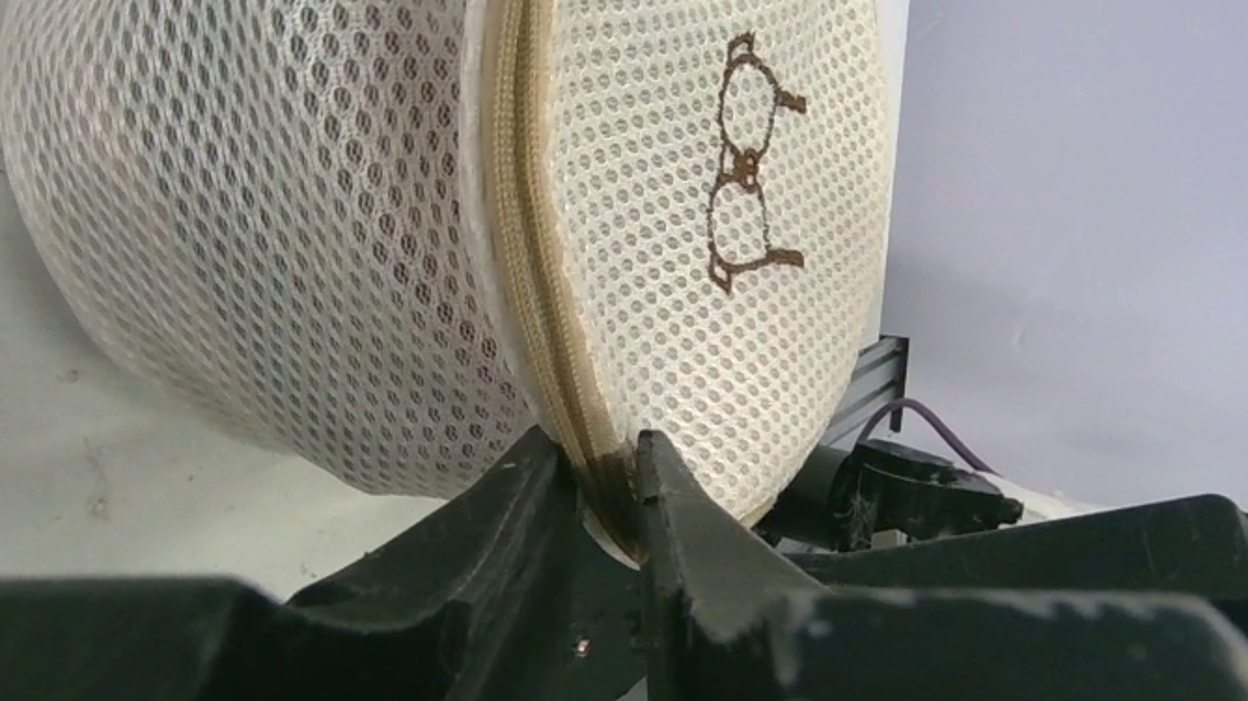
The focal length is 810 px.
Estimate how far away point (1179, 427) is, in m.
0.638
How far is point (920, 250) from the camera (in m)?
0.729
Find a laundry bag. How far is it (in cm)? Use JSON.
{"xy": [448, 144], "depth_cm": 13.4}
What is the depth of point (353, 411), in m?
0.156
